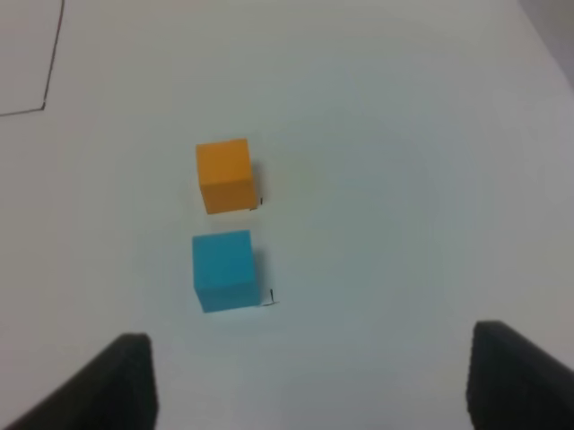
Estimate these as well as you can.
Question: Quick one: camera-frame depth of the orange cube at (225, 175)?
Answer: 40.6 cm

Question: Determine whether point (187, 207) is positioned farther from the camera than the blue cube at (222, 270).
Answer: yes

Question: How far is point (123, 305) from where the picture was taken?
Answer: 39.3 cm

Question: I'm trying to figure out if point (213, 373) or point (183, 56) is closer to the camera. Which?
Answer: point (213, 373)

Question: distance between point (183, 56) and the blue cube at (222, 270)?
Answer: 27.4 cm

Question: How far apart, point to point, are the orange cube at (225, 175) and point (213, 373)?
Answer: 14.1 cm

